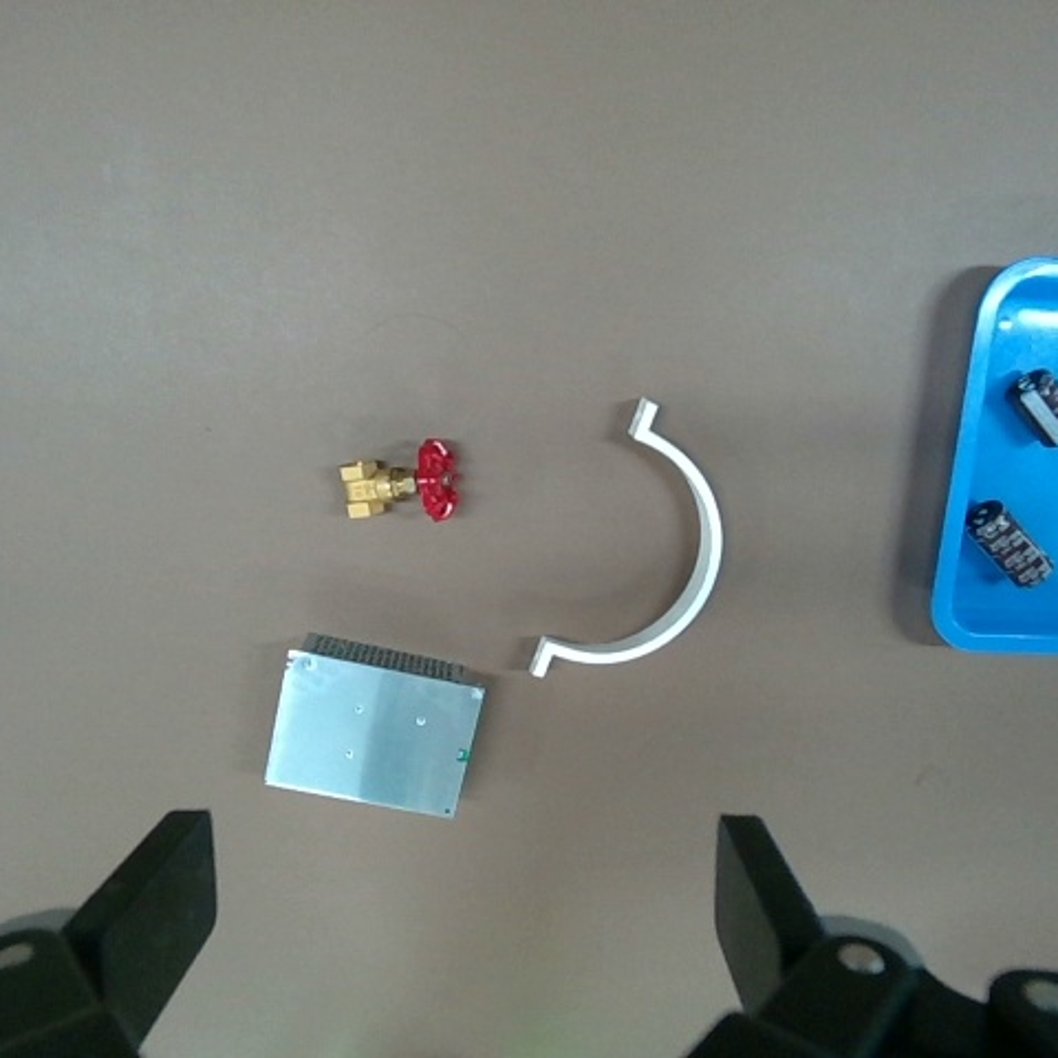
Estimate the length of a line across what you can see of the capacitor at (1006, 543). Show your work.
True span ~ 6.7 cm
Edges: (975, 507), (1038, 580)
Apparent span = sqrt((1038 - 975)**2 + (580 - 507)**2) = 96 px
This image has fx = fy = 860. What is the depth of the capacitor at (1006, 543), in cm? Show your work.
Distance from the camera = focal length * true span / apparent span = 860 * 6.7 / 96 = 60.0 cm
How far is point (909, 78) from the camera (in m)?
0.536
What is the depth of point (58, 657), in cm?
57.9
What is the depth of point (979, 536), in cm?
57.6
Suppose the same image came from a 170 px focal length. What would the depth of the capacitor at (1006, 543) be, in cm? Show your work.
Distance from the camera = focal length * true span / apparent span = 170 * 6.7 / 96 = 11.9 cm
